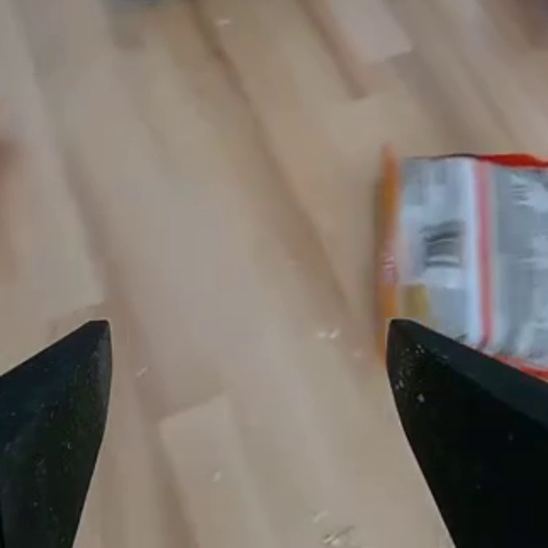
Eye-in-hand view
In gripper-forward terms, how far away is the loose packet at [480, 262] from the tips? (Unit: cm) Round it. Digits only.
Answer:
20
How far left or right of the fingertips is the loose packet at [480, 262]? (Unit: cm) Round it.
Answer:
right: 15
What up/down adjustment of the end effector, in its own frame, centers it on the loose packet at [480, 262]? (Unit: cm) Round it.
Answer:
down: 6
